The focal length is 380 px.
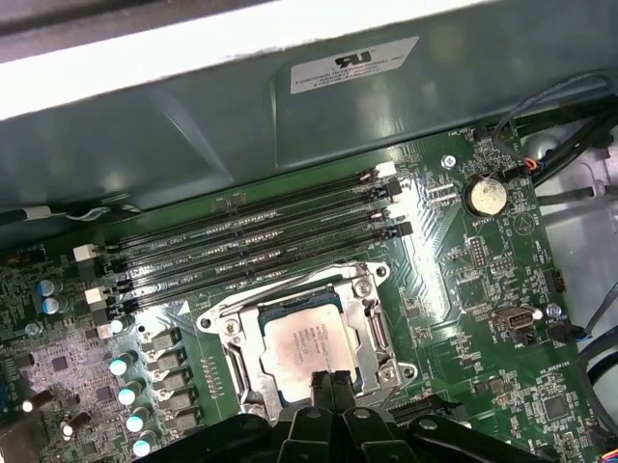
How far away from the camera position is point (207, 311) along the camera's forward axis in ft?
0.645

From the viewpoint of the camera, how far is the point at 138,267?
0.192 m

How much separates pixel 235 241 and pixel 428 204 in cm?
10.5

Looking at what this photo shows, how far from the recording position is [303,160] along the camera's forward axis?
0.193 m

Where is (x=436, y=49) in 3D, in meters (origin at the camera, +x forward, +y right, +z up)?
(0.096, 0.033, 0.047)

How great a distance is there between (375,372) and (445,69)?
146mm

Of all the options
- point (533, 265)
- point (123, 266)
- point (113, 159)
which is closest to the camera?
point (113, 159)

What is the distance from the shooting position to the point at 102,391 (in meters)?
0.192

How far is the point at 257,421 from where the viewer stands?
0.102 meters

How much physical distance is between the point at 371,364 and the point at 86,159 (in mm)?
157

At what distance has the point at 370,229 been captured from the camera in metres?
0.200

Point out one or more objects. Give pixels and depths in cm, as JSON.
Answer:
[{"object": "cpu", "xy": [311, 338], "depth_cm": 19.3}, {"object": "green motherboard", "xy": [463, 280], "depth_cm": 20.8}]

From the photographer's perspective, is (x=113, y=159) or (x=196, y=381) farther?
(x=196, y=381)

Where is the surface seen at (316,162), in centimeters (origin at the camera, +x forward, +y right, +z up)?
(19.7, 0.4, 3.8)

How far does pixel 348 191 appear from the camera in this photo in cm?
20.0

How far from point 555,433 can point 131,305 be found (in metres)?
0.239

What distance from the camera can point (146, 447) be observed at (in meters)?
0.190

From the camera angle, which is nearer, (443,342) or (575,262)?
(443,342)
